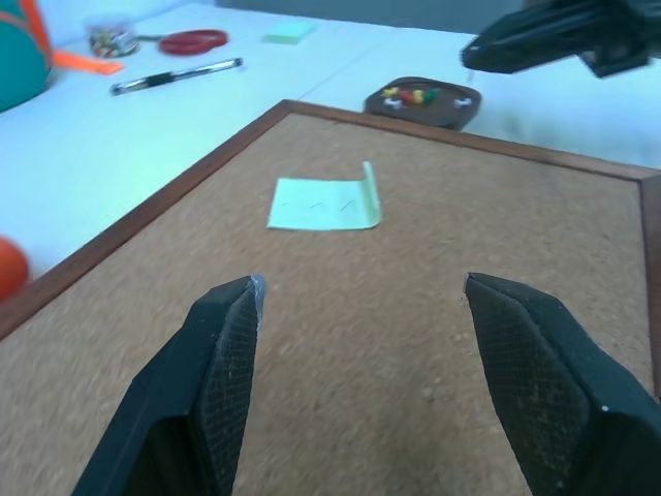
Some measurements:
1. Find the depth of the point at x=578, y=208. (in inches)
9.4 in
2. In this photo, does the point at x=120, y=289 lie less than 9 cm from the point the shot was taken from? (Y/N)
N
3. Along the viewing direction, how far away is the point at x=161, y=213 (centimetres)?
24.6 cm
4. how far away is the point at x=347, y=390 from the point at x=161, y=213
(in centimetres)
15.9 cm
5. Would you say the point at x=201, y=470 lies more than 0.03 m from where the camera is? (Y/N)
Y
